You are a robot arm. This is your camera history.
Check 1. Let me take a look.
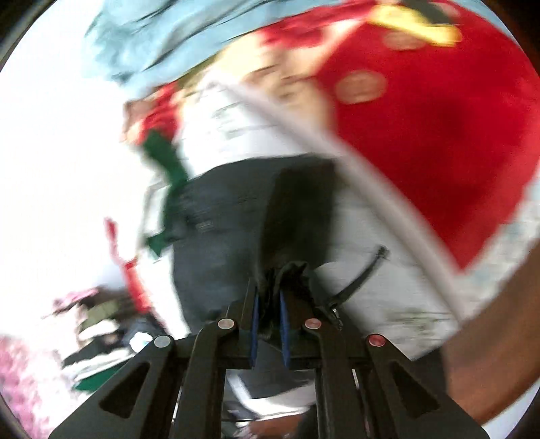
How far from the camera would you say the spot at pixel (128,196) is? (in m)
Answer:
0.481
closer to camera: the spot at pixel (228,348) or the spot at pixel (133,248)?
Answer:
spot at pixel (228,348)
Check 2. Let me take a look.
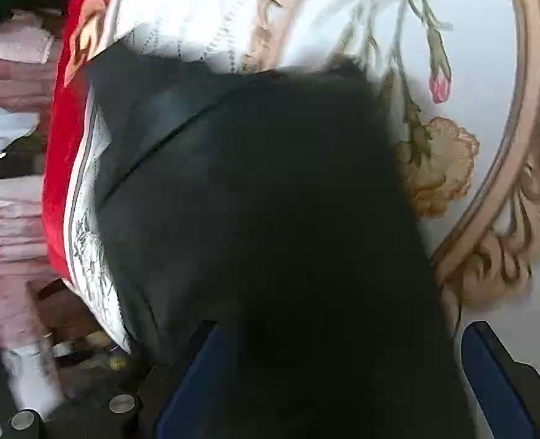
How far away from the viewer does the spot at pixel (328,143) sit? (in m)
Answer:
0.139
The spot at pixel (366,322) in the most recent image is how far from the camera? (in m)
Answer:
0.131
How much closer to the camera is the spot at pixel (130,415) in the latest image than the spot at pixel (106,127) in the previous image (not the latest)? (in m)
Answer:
0.642
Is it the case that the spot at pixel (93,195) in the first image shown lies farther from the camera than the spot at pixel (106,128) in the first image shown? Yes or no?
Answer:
yes
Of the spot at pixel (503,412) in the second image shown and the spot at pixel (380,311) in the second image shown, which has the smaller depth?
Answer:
spot at pixel (503,412) in the second image shown
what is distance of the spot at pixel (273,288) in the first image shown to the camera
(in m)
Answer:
0.102
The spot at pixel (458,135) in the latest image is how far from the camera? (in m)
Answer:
0.125
